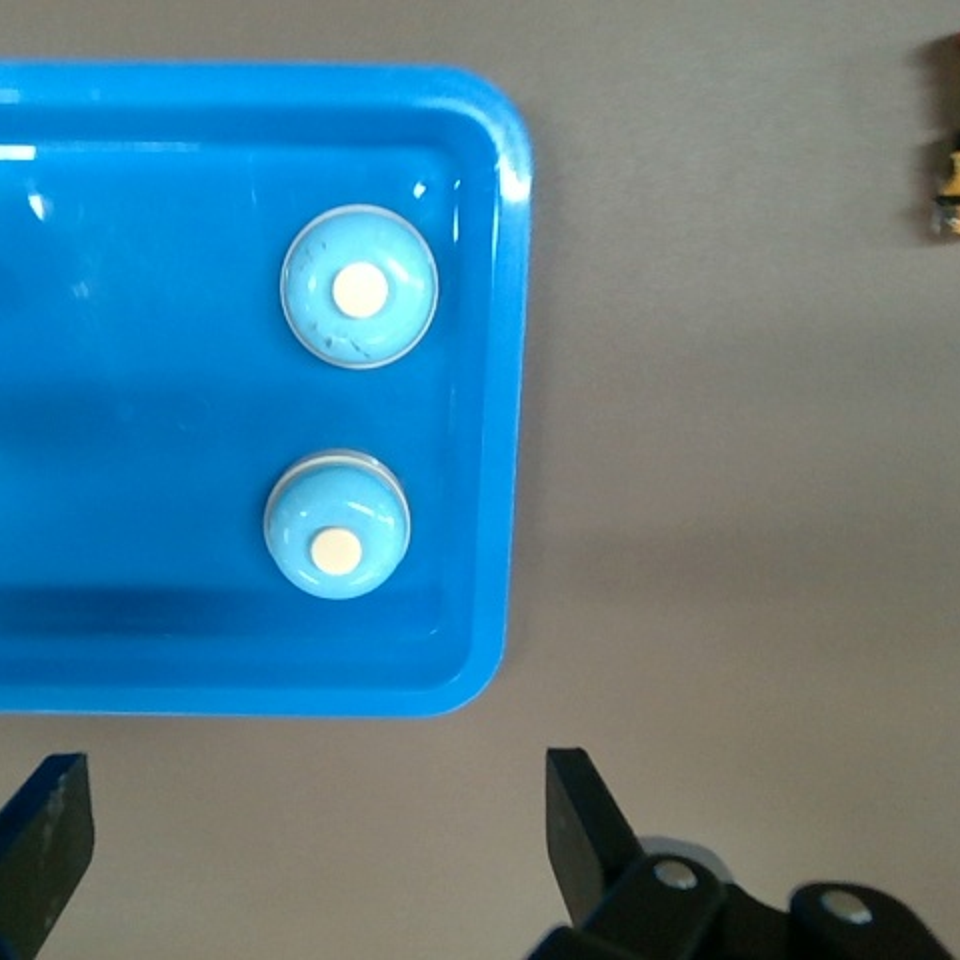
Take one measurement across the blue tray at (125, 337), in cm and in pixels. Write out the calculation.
Physical size ≈ 26.4 cm
Edges: (122, 711), (128, 67)
Size in pixels = √((128 - 122)² + (711 - 67)²) = 644 px
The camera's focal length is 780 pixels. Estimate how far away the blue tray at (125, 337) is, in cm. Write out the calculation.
Distance = focal length × physical size / size in pixels = 780 × 26.4 / 644 = 32.0 cm
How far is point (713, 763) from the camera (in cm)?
38.5
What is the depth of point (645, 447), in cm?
34.3
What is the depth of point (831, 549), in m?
0.355
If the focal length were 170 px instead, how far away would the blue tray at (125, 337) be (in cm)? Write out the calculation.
Distance = focal length × physical size / size in pixels = 170 × 26.4 / 644 = 7.0 cm
